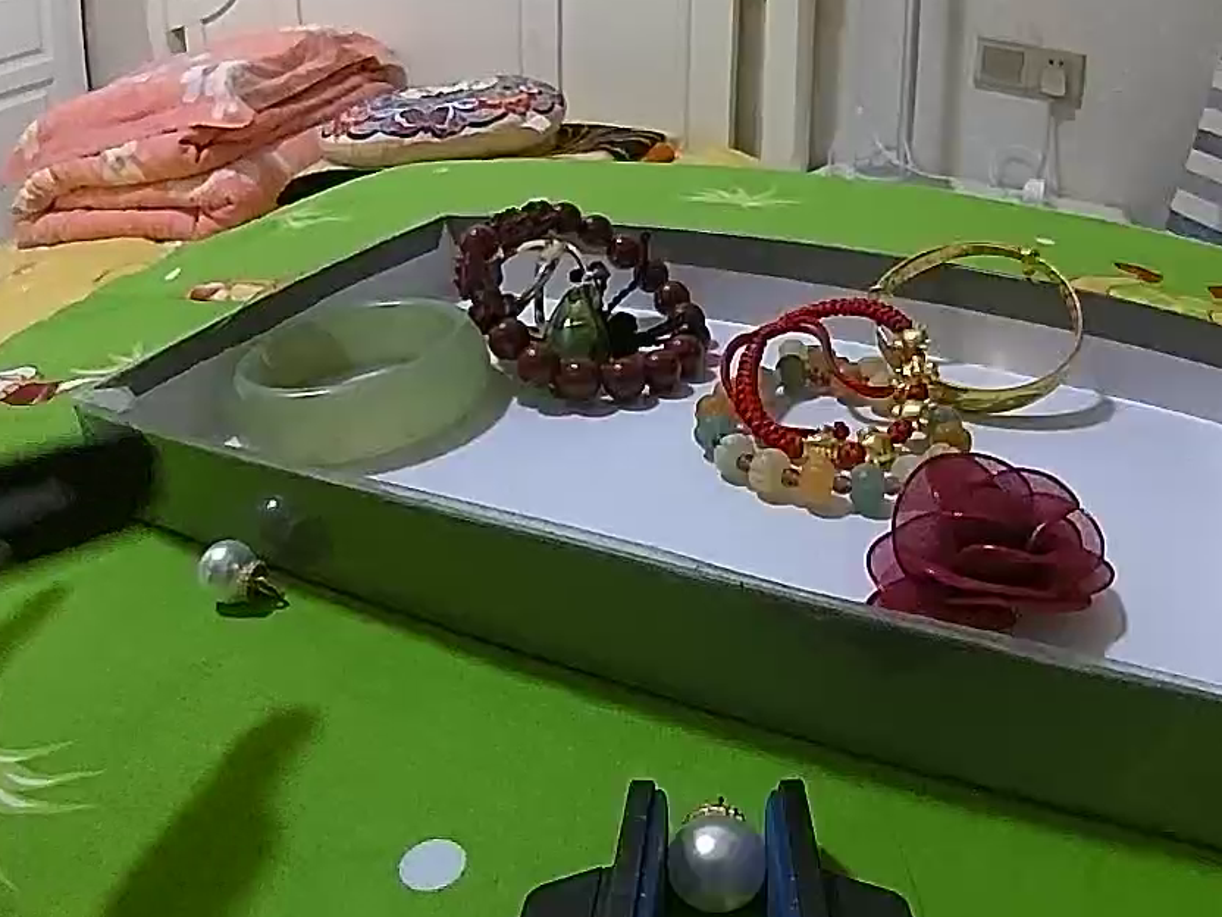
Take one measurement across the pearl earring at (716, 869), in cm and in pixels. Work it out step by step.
Real span ≈ 1.5 cm
Endpoints: (716, 804), (716, 914)
Apparent span = 914 − 804 = 110 px
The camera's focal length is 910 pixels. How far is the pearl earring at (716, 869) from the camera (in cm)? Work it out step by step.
Distance = focal length × real span / apparent span = 910 × 1.5 / 110 = 12.4 cm
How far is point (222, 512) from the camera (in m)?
0.178
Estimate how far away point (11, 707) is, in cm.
14.8
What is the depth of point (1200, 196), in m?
0.955
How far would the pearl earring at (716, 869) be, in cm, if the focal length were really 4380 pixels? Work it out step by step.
Distance = focal length × real span / apparent span = 4380 × 1.5 / 110 = 59.7 cm
